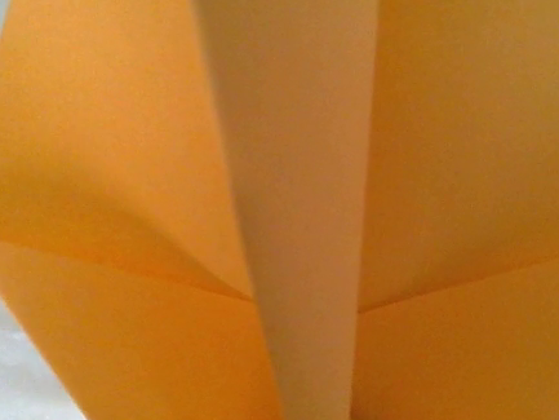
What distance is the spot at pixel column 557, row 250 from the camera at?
6.8 cm
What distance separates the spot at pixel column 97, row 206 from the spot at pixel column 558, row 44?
6.8 cm
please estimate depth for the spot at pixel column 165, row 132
7.3 cm
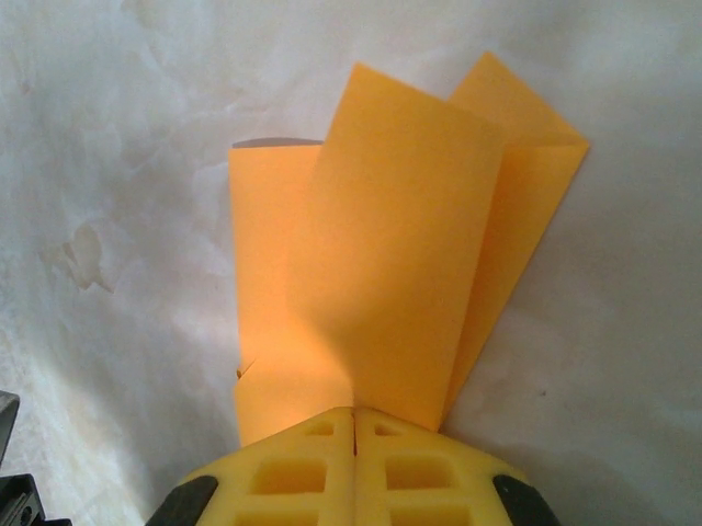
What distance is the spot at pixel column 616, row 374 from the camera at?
6.0 cm
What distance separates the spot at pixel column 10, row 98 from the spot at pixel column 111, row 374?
13.2 cm
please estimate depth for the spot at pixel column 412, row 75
7.1 cm
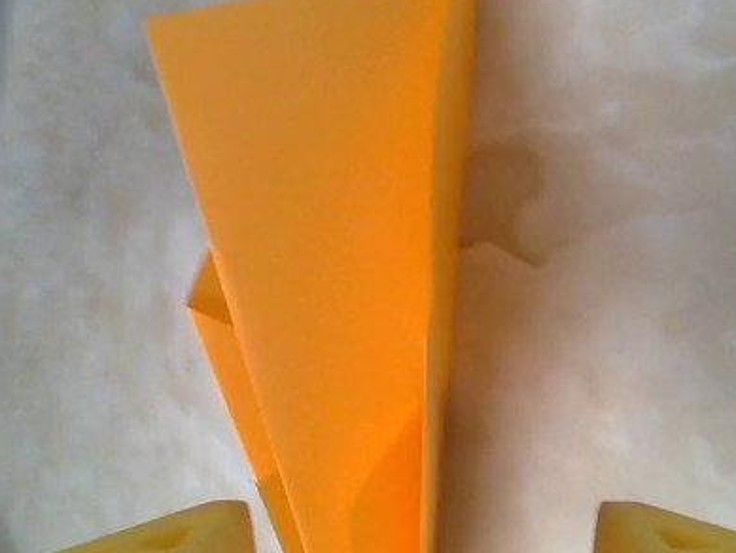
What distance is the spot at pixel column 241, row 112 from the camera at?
15.1 cm
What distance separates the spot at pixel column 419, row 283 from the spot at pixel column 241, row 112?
5.0 cm
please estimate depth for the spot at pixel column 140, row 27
34.9 cm
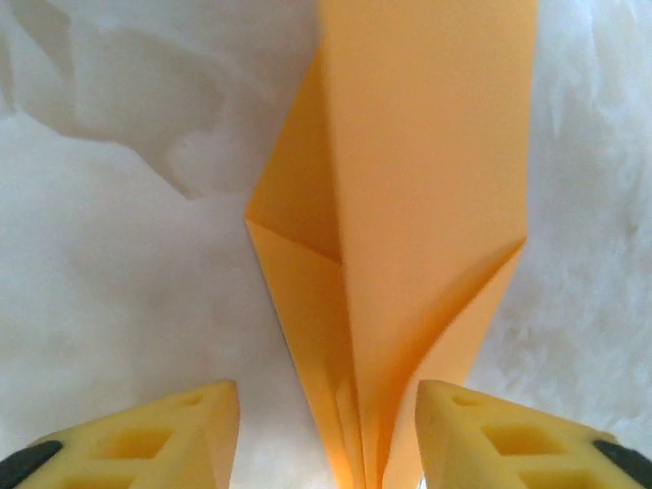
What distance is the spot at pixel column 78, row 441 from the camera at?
6.4 cm
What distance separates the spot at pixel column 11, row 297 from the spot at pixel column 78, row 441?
3.2 cm
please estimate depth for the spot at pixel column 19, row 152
7.3 cm
